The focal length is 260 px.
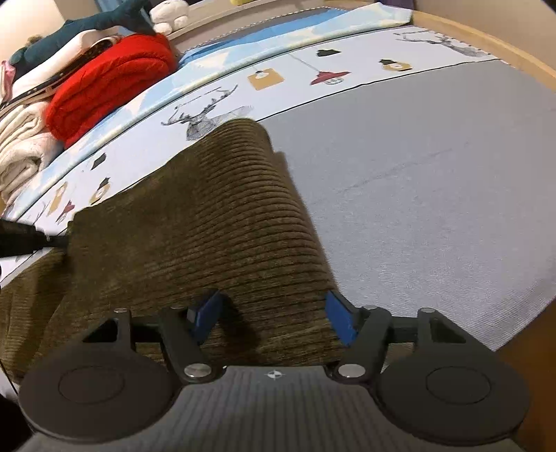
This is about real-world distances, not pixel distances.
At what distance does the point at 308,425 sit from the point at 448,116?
1.168 feet

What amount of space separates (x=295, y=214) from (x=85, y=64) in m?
1.081

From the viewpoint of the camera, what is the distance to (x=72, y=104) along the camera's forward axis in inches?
25.86

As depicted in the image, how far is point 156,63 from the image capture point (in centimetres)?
70.2

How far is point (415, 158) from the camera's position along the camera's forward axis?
0.772ft

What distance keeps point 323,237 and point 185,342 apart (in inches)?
6.35

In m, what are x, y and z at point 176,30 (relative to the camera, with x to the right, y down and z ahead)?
(-0.531, -1.037, 1.004)

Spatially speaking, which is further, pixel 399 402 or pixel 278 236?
pixel 278 236

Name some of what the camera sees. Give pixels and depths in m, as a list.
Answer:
- grey bed [435,181]: 0.211 m

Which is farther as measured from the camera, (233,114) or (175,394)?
(233,114)

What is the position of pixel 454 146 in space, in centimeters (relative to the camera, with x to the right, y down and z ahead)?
(19.4, -8.9, 22.9)

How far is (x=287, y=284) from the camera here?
14.8 cm

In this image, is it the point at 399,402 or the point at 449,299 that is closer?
the point at 399,402

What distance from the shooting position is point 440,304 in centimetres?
14.9

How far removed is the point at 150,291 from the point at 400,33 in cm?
79.3

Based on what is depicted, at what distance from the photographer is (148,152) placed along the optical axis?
0.435m

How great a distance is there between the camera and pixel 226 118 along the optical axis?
1.342 feet

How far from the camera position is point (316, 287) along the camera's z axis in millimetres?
144
